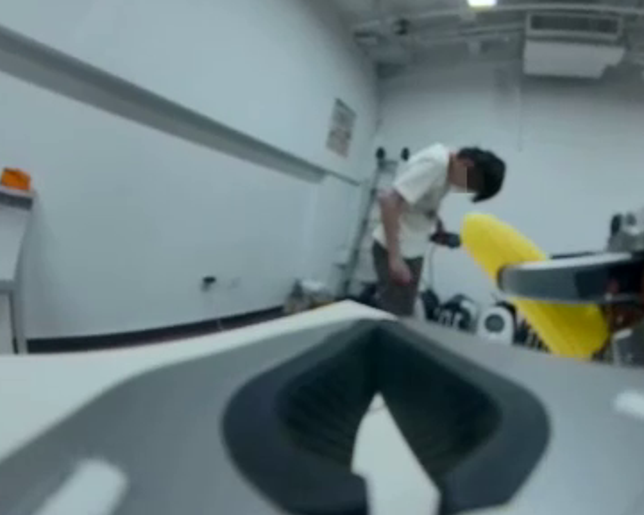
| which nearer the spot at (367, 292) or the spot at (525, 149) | The spot at (525, 149). |
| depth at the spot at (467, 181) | 106cm. |
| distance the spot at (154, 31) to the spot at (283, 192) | 158cm. |
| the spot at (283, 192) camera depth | 241cm. |
